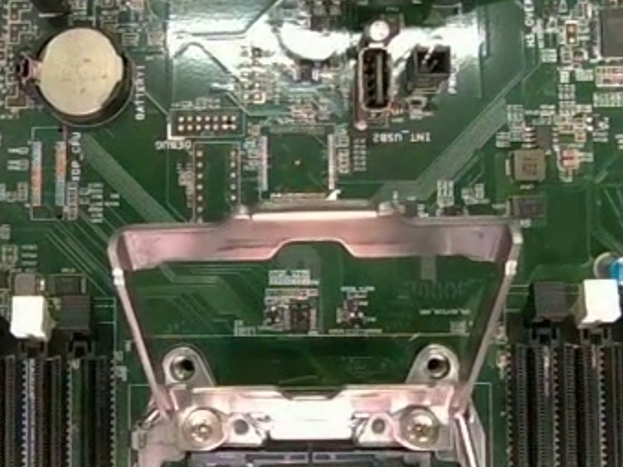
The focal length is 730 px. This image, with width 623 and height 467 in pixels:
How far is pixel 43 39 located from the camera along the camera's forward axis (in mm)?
160

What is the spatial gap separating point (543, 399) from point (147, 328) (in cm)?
8.7

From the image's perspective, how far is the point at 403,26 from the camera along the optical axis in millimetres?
168

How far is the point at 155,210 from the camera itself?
16.3 centimetres

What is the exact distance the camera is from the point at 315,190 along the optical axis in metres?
0.164

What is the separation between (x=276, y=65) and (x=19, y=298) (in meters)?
0.076

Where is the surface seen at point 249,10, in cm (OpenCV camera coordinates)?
(-1.4, -5.1, 16.7)

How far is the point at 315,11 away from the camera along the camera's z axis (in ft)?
0.548

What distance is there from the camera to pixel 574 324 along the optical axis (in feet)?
0.506

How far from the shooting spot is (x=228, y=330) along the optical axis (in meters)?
0.161

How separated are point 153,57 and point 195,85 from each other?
1.2 cm

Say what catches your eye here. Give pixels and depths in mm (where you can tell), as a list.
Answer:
- cpu cover [318, 232]
- green board [557, 160]: 166 mm

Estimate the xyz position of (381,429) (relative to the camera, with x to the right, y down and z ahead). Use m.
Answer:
(0.015, 0.041, 0.155)

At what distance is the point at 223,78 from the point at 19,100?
0.047 meters

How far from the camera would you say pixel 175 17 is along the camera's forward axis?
0.545 feet
